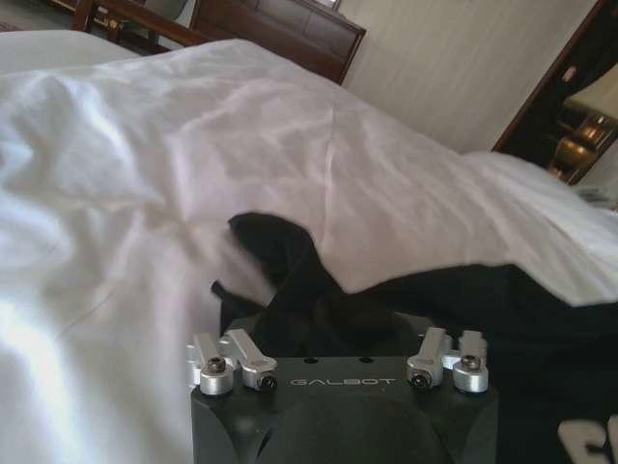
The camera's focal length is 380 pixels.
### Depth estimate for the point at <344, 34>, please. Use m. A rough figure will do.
2.66

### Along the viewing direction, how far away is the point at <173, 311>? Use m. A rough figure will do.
0.24

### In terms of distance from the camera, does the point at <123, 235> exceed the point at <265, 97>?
Nope

